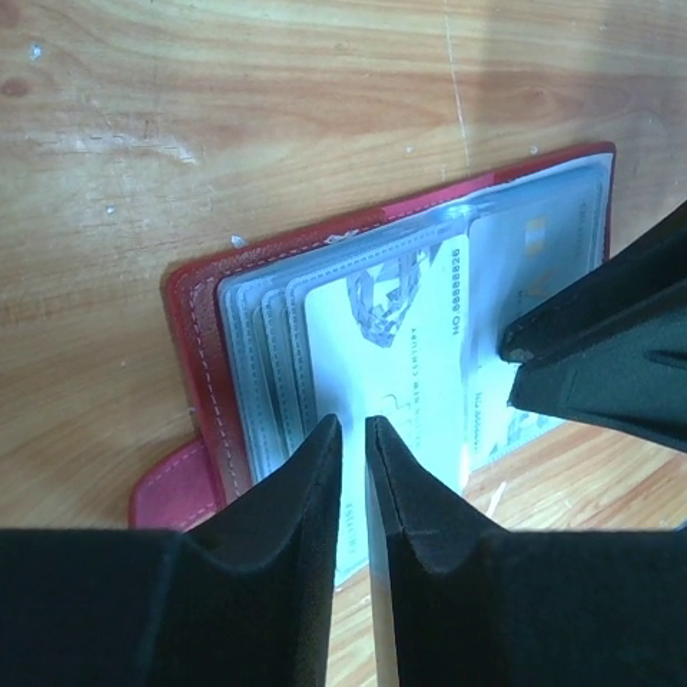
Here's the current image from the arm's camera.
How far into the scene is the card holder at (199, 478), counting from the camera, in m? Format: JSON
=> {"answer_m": 0.148}
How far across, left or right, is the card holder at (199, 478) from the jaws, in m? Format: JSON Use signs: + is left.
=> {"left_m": 0.036}
